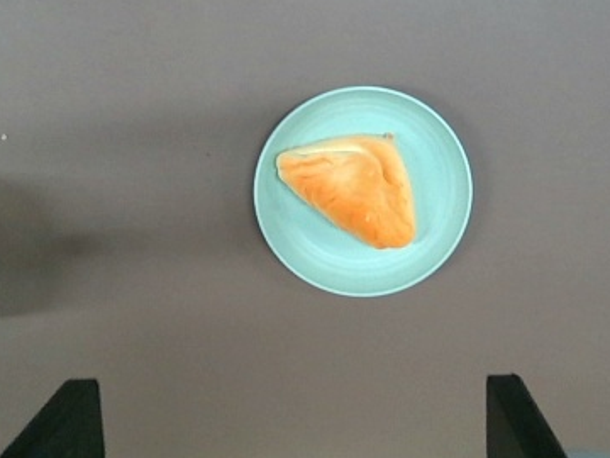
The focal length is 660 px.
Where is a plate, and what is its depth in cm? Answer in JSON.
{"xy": [331, 260], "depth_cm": 62.2}
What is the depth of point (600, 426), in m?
0.669
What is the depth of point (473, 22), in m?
0.592
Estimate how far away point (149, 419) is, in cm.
66.9
